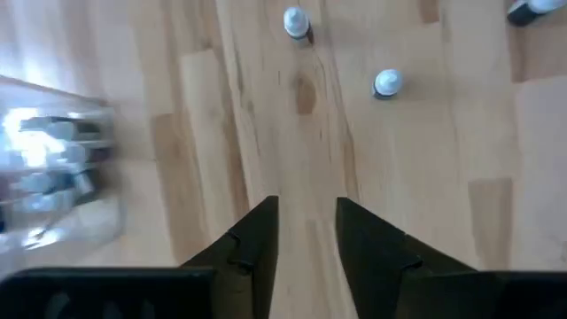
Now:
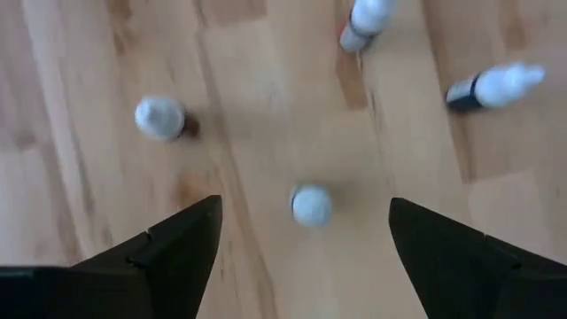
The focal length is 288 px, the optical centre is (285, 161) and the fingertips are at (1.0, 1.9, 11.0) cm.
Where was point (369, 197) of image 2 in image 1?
[433, 90]
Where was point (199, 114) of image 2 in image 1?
[314, 27]
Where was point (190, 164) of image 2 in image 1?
[305, 62]
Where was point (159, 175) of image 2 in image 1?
[285, 68]
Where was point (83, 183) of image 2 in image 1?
[238, 72]
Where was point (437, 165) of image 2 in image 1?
[492, 67]
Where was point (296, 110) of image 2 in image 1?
[382, 24]
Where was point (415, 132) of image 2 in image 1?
[475, 41]
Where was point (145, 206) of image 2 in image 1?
[274, 89]
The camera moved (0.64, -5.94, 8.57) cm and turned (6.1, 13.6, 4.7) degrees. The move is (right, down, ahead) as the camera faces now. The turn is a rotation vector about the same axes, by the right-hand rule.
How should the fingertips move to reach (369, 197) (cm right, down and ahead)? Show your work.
In image 1: (433, 90)
Lens distortion: small
Corrected for the turn = (433, 90) rotated by (-6.1, -13.6, -4.7) degrees = (348, 118)
Shift in y = 118 − 197 = -79 px
Pixels from centre = 118 − 161 = -43 px
Depth = (focal length × move down − pixels from centre × move ahead) ÷ shift = (288 × (-5.94) − (-43) × 8.57) ÷ (-79) = (-1710.72 − (-368.51)) ÷ (-79) = -1342.21 ÷ (-79) = 17.0 cm
Right of the camera = (x − centre x) × depth ÷ focal length = (369 − 285) × 17.0 ÷ 288 = 5.0 cm
Down from the camera = (y − centre y) × depth ÷ focal length = (197 − 161) × 17.0 ÷ 288 = 2.1 cm
Offset = (right, down, depth) − fingertips = (5.0, 2.1, 17.0) − (1.0, 1.9, 11.0) = (4.0, 0.2, 6.0) cm
Between the fingers? no
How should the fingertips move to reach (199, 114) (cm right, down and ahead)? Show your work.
In image 1: (314, 27)
Lens distortion: small
Corrected for the turn = (314, 27) rotated by (-6.1, -13.6, -4.7) degrees = (236, 63)
Shift in y = 63 − 114 = -51 px
Pixels from centre = 63 − 161 = -98 px
Depth = (focal length × move down − pixels from centre × move ahead) ÷ shift = (288 × (-5.94) − (-98) × 8.57) ÷ (-51) = (-1710.72 − (-839.86)) ÷ (-51) = -870.86 ÷ (-51) = 17.1 cm
Right of the camera = (x − centre x) × depth ÷ focal length = (199 − 285) × 17.1 ÷ 288 = -5.1 cm
Down from the camera = (y − centre y) × depth ÷ focal length = (114 − 161) × 17.1 ÷ 288 = -2.8 cm
Offset = (right, down, depth) − fingertips = (-5.1, -2.8, 17.1) − (1.0, 1.9, 11.0) = (-6.1, -4.7, 6.1) cm
Between the fingers? no
